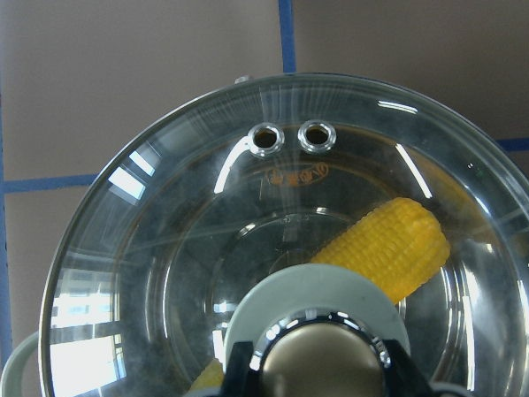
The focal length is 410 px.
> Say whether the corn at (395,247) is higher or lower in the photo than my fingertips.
higher
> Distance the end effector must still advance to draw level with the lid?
7.3cm
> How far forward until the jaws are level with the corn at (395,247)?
6.8cm
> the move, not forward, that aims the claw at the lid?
8.2cm left, 5.1cm up
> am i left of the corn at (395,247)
yes
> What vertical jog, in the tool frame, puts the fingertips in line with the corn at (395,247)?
3.4cm up
